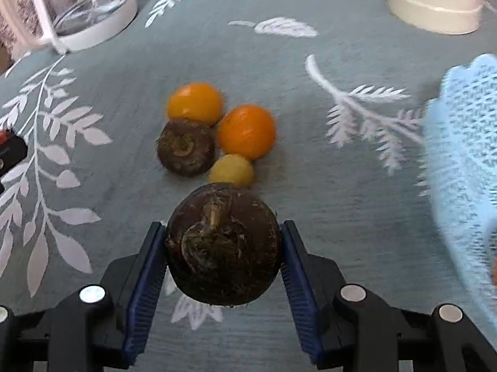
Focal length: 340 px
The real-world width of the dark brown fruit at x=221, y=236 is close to 1.5 inches.
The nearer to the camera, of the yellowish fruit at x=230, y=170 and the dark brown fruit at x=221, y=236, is the dark brown fruit.
